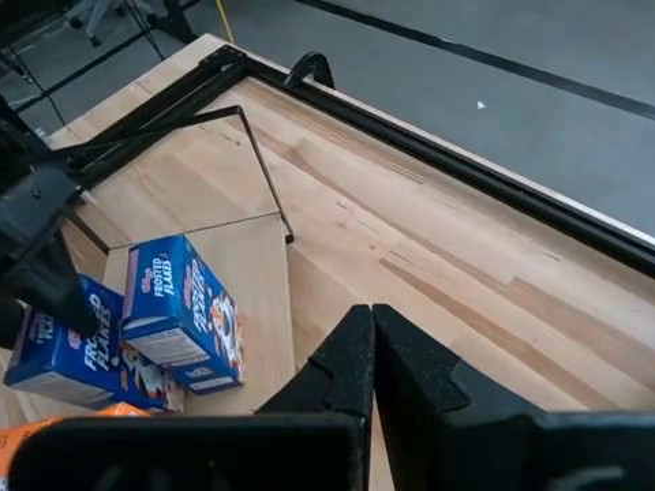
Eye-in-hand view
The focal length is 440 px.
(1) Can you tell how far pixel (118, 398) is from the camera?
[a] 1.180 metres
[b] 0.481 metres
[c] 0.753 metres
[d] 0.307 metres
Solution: d
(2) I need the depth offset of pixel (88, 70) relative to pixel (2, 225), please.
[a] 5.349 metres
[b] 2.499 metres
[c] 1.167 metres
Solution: b
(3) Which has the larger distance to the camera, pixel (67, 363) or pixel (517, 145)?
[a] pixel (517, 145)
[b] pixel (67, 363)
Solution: a
